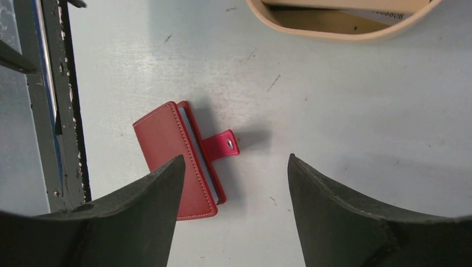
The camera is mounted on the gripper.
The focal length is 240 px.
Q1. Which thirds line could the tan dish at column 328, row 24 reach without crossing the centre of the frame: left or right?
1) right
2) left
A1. 1

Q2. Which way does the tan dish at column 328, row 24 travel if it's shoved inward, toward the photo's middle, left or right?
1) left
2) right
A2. 1

